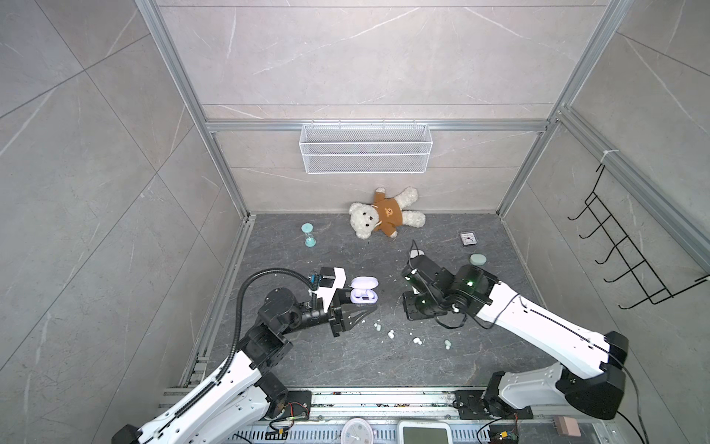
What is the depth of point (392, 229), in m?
1.13
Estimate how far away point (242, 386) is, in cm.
49.0
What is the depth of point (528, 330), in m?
0.44
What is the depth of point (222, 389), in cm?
46.4
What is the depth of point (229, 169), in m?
1.09
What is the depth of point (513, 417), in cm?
73.0
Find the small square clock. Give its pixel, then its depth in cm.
(468, 238), 111.5 cm
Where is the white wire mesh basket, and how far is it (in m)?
(323, 152), 1.021 m
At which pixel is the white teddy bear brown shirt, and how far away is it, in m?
(385, 214), 1.128 m
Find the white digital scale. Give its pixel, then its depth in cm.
(421, 431), 67.6 cm
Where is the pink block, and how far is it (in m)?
(567, 426), 0.699 m
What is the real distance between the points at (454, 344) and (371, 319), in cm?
27.5
